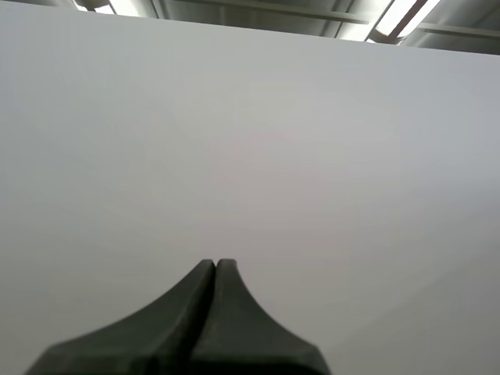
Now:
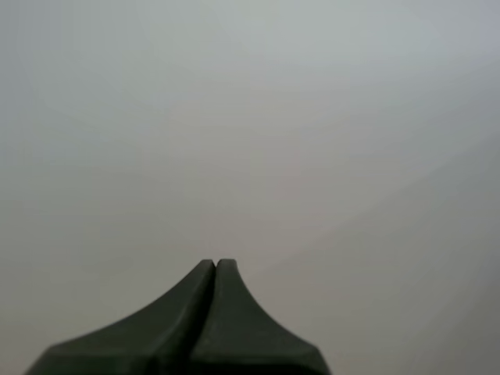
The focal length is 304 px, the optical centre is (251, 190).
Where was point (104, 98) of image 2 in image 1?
[116, 221]
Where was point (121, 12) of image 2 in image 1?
[140, 152]
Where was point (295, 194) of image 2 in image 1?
[292, 312]
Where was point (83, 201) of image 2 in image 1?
[82, 318]
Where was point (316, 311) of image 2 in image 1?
out of view
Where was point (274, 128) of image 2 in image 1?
[270, 248]
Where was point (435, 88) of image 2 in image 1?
[412, 212]
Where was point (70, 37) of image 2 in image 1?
[95, 171]
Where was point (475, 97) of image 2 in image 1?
[448, 219]
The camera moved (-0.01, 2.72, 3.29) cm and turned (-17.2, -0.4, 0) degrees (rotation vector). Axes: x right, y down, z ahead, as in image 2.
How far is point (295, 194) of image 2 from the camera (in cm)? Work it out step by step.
In image 1: (292, 312)
Lens distortion: small
With the camera's turn undone = (292, 312) rotated by (17.2, 0.4, 0) degrees = (291, 215)
Disparity in y = 215 − 194 = 21 px
Pixels from centre = 215 − 190 = 25 px
Depth = (focal length × move down − pixels from centre × move ahead) ÷ disparity = (304 × 2.72 − 25 × 3.29) ÷ 21 = (826.88 − 82.25) ÷ 21 = 744.63 ÷ 21 = 35.5 cm
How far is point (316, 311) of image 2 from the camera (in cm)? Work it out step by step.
In image 1: out of view, so can't triangulate
Estimated depth ≈ 38.4 cm
